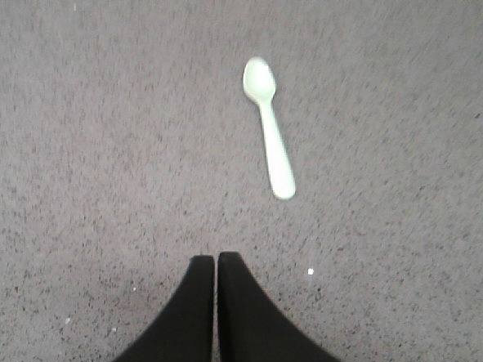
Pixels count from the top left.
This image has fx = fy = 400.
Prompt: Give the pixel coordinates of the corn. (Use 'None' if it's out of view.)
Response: None

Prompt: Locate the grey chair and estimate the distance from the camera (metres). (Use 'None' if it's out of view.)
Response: None

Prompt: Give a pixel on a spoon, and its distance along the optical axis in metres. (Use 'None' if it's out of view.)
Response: (269, 124), 0.388 m

